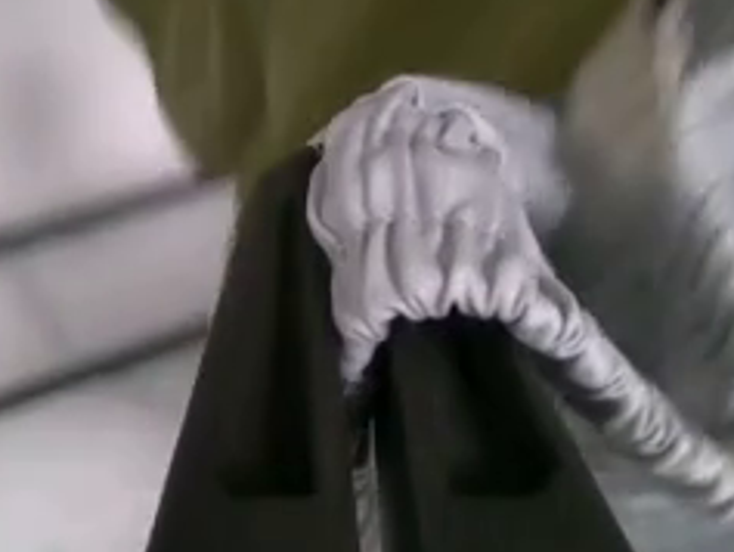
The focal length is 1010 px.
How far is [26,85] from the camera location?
0.97 m

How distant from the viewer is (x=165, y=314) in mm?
919

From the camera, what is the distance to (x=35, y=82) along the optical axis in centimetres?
97.0

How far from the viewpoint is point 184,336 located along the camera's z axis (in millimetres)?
917

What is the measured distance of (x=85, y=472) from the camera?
2.762 feet
